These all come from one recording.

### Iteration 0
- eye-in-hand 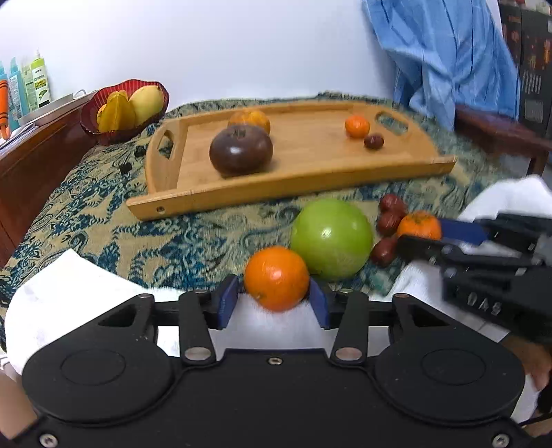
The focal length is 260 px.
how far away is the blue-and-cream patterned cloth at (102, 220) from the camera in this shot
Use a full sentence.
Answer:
The blue-and-cream patterned cloth at (102, 220) has a depth from the camera of 0.233m.
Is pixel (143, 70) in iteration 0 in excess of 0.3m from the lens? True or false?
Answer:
True

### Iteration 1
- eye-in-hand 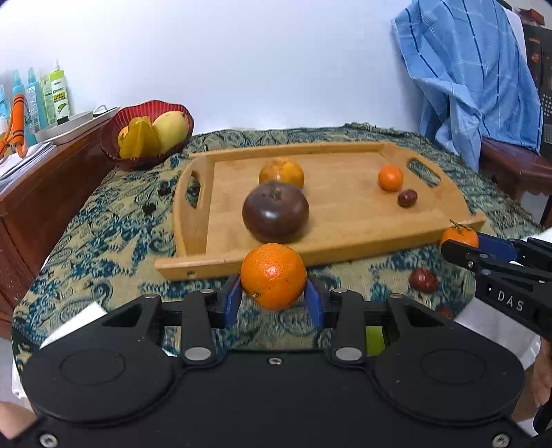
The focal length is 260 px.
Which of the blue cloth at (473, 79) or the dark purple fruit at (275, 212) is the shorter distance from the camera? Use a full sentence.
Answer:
Between the blue cloth at (473, 79) and the dark purple fruit at (275, 212), the one that comes first in depth is the dark purple fruit.
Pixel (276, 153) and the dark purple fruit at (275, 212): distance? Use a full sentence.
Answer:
Pixel (276, 153) and the dark purple fruit at (275, 212) are 0.218m apart.
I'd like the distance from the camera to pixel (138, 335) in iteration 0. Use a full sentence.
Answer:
The z-distance from the camera to pixel (138, 335) in iteration 0 is 0.063m.
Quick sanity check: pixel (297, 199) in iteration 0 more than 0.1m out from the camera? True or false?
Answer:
True
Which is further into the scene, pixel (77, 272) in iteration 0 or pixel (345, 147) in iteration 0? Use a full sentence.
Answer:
Of pixel (77, 272) in iteration 0 and pixel (345, 147) in iteration 0, the one sitting further away is pixel (345, 147) in iteration 0.
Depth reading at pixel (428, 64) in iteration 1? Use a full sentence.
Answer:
The range from the camera to pixel (428, 64) in iteration 1 is 0.599m.
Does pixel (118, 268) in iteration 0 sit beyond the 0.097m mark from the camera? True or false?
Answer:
True
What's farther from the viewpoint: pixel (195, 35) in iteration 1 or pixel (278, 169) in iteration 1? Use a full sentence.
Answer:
Of pixel (195, 35) in iteration 1 and pixel (278, 169) in iteration 1, the more remote from the camera is pixel (195, 35) in iteration 1.
